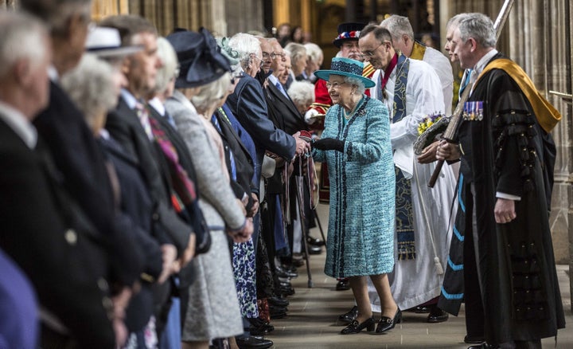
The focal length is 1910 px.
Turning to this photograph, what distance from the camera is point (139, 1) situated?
27.6 m

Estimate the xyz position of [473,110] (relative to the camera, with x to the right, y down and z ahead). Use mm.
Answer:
(917, -313, 9328)

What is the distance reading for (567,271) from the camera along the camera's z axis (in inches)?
583

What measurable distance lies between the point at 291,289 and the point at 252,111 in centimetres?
338

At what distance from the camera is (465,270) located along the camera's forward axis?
9.76 meters

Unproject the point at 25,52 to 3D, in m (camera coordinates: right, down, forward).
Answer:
(-0.58, -0.27, 4.22)

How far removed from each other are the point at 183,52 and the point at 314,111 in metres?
6.03

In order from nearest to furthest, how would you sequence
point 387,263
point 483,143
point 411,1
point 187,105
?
1. point 187,105
2. point 483,143
3. point 387,263
4. point 411,1

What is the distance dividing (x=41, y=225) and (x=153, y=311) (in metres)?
1.68

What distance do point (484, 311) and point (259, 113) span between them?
230 cm

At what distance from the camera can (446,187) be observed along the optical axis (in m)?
12.9

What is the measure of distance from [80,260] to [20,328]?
360mm

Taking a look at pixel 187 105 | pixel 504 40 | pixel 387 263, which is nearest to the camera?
pixel 187 105

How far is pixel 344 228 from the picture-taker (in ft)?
36.8

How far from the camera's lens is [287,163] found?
42.7ft

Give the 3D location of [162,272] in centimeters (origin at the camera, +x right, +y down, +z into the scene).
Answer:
(-36, 29, 561)

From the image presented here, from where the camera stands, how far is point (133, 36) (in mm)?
6109

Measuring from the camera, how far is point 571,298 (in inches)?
478

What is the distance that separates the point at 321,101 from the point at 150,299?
9943 millimetres

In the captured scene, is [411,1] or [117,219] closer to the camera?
[117,219]

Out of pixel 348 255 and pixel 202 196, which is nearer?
pixel 202 196

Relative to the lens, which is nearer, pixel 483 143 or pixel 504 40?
pixel 483 143

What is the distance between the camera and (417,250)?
1251 centimetres
